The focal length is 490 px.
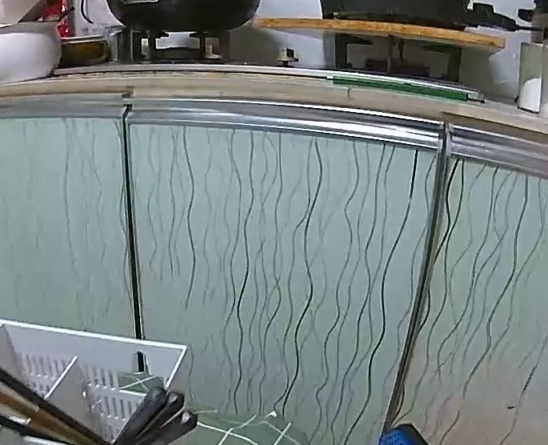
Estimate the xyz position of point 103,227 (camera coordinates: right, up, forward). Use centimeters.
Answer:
(-28.0, -0.5, 78.0)

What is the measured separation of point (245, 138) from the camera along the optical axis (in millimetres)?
650

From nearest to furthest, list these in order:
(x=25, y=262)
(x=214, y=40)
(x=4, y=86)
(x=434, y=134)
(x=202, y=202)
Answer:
(x=434, y=134), (x=202, y=202), (x=4, y=86), (x=25, y=262), (x=214, y=40)

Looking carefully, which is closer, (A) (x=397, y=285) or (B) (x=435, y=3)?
(A) (x=397, y=285)

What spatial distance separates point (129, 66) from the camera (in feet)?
2.58

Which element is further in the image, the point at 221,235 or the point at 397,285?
the point at 221,235

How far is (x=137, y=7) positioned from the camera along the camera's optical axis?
845 mm

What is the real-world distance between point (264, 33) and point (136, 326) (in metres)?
0.77

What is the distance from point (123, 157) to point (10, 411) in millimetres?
523

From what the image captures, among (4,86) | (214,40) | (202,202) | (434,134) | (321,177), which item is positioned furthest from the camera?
(214,40)

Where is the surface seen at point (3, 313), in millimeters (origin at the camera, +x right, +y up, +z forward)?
(-596, -191, 960)

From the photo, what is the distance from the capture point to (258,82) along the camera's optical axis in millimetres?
624

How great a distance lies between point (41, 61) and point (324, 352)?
702 millimetres

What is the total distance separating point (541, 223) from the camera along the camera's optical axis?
1.739ft

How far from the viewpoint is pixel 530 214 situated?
53.2 centimetres

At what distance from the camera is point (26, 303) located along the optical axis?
3.009 feet

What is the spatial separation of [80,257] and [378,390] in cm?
54.9

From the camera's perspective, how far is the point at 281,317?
0.71 metres

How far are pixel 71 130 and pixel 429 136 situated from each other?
0.54 metres

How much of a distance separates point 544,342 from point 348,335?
0.28 meters

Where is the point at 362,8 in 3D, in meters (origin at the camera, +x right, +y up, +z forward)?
(0.159, 0.356, 0.758)

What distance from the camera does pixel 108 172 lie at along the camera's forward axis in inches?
29.20

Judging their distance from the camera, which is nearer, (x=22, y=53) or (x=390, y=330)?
(x=390, y=330)
